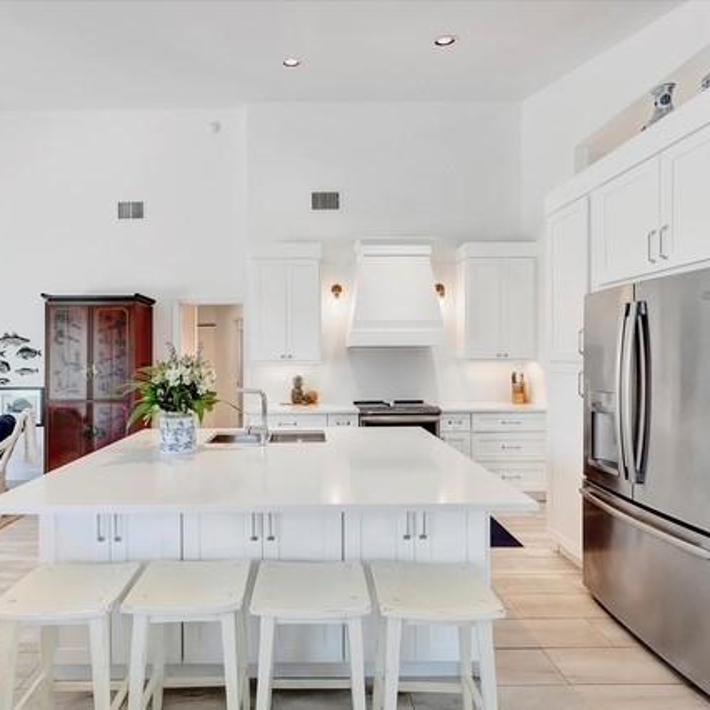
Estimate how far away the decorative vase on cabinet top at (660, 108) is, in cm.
294.9
